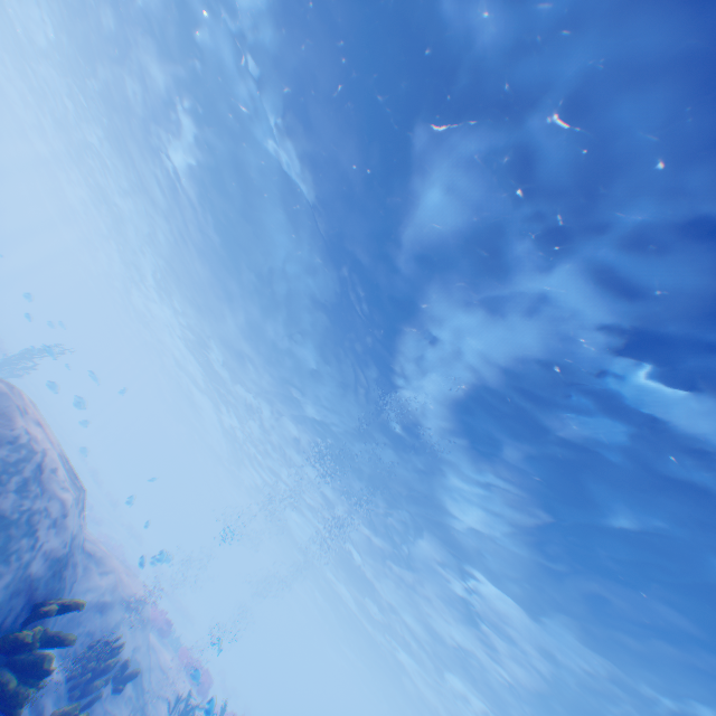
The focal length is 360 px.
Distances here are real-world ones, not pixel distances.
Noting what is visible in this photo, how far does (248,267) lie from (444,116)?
43.4ft

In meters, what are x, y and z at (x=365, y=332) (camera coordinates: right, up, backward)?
(0.29, 1.01, -14.33)

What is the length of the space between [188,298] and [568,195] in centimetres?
2836

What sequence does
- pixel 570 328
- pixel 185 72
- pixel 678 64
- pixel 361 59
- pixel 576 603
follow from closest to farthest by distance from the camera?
pixel 678 64 → pixel 570 328 → pixel 361 59 → pixel 576 603 → pixel 185 72

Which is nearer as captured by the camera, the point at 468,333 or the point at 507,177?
the point at 507,177

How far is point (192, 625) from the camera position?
3959cm

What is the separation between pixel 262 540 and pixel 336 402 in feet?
179

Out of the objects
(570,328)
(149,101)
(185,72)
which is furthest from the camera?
(149,101)

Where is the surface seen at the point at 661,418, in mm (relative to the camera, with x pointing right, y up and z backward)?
(6778, -1361, -7988)

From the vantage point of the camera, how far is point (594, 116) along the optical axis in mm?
6512

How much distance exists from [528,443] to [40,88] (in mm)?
48364

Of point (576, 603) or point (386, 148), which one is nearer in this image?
point (386, 148)

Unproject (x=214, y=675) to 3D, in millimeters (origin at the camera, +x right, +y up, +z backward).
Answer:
(-13402, -29568, -33375)

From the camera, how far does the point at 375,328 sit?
45.1ft

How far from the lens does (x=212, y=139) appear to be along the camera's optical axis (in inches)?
627

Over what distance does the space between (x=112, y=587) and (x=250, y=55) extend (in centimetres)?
1616

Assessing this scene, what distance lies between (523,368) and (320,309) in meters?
8.97

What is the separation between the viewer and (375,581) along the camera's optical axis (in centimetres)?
2769

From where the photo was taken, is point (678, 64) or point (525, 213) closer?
point (678, 64)

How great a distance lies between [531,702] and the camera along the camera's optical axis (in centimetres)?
1836

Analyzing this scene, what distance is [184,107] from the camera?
53.9 ft

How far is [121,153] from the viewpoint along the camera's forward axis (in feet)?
82.2

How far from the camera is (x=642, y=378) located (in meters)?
7.89
